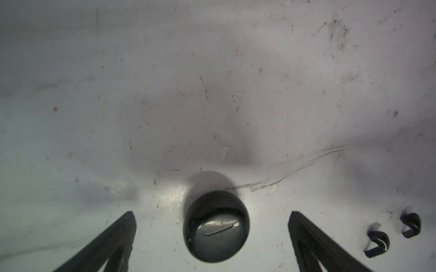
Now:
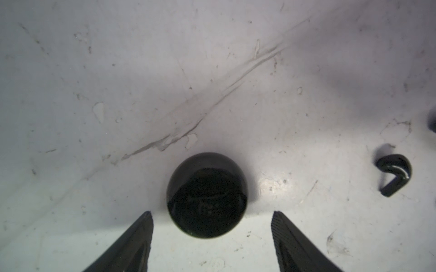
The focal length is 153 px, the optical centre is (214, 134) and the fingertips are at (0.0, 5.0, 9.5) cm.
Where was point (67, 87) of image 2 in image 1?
[210, 128]
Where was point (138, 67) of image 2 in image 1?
[262, 131]
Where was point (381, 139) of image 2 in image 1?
[375, 218]
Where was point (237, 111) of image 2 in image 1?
[307, 178]
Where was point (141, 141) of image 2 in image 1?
[242, 181]
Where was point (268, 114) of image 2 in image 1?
[323, 185]
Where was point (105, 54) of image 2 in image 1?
[245, 115]
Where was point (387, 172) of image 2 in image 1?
[373, 241]
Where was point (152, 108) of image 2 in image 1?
[259, 161]
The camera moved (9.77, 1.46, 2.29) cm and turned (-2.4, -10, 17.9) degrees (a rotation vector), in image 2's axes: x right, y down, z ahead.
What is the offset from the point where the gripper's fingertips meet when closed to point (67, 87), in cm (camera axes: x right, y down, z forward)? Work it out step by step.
In image 1: (210, 128)
Lens distortion: small
Corrected for the turn = (210, 128) rotated by (2.4, 10, -17.9) degrees = (234, 119)
Disparity in x = 234 - 67 = 167 px
Pixels from centre = 234 - 214 = 20 px
Depth = (focal length × move right - pixels from centre × move ahead) / disparity = (153 × 9.77 - 20 × 2.29) / 167 = (1494.81 - 45.8) / 167 = 1449.01 / 167 = 8.7 cm
Right of the camera ≈ -8.4 cm
Down from the camera ≈ -2.5 cm
Offset = (right, down, depth) - fingertips = (-8.4, -2.5, 8.7) - (0.0, 5.0, 9.5) = (-8.4, -7.5, -0.8) cm
Between the fingers? no
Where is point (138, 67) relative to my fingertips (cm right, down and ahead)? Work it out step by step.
In image 1: (262, 131)
Lens distortion: small
Corrected for the turn = (262, 131) rotated by (2.4, 10, -17.9) degrees = (289, 104)
Disparity in x = 289 - 138 = 151 px
Pixels from centre = 289 - 214 = 75 px
Depth = (focal length × move right - pixels from centre × move ahead) / disparity = (153 × 9.77 - 75 × 2.29) / 151 = (1494.81 - 171.75) / 151 = 1323.06 / 151 = 8.8 cm
Right of the camera ≈ -4.3 cm
Down from the camera ≈ -3.6 cm
Offset = (right, down, depth) - fingertips = (-4.3, -3.6, 8.8) - (0.0, 5.0, 9.5) = (-4.3, -8.6, -0.7) cm
Between the fingers? no
